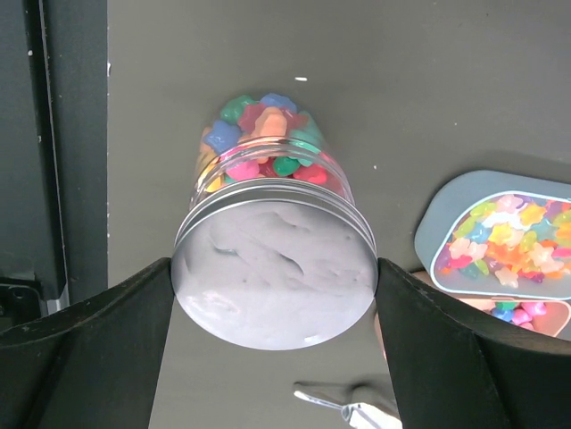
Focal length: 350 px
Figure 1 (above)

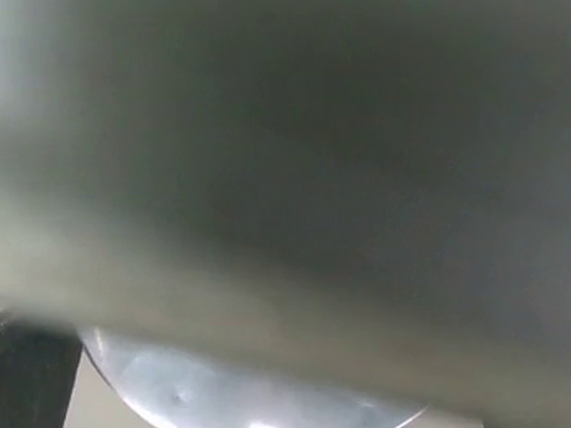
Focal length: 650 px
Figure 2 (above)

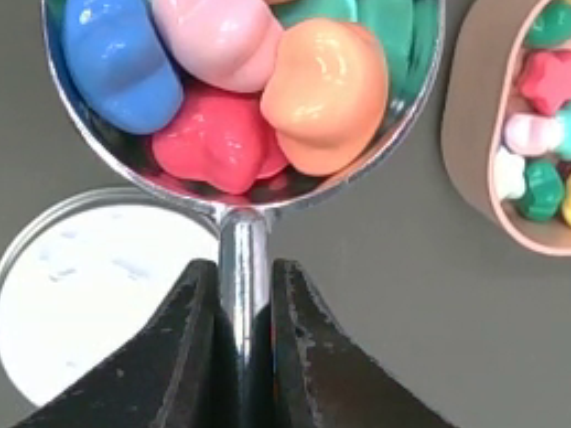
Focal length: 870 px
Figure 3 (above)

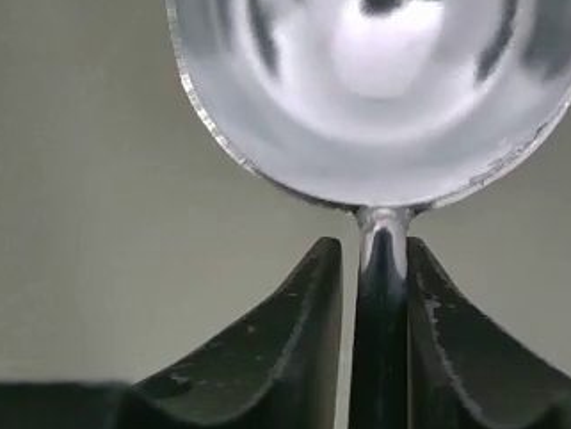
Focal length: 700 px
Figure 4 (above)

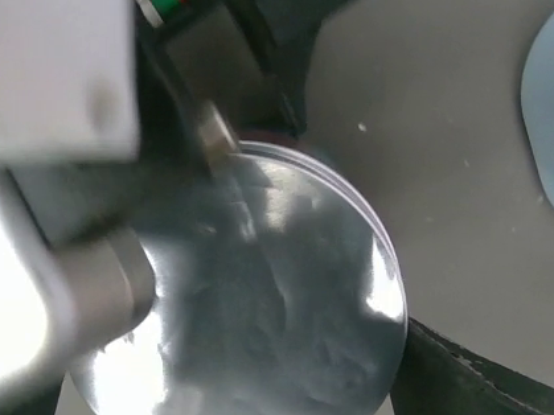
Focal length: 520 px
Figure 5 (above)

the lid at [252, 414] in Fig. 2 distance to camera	12.8 centimeters
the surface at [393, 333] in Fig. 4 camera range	11.2 centimeters
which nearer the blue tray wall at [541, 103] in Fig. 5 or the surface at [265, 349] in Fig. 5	The surface at [265, 349] in Fig. 5
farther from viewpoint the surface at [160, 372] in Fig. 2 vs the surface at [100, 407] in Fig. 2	The surface at [100, 407] in Fig. 2
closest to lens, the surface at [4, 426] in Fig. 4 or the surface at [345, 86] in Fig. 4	The surface at [4, 426] in Fig. 4
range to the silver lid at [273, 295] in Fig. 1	13.6 centimeters
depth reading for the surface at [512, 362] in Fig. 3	37.2 centimeters
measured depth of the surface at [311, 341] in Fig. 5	12.2 centimeters
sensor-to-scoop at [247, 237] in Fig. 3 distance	12.2 centimeters
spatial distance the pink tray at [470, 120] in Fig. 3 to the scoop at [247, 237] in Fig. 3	19.3 centimeters
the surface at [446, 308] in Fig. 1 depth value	9.0 centimeters
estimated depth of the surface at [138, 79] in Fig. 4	14.3 centimeters
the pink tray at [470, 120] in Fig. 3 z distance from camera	29.8 centimeters
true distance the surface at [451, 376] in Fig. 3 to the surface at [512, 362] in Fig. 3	2.9 centimeters
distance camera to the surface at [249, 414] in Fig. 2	12.8 centimeters
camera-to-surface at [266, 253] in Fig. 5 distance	11.9 centimeters
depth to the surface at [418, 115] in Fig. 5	21.5 centimeters
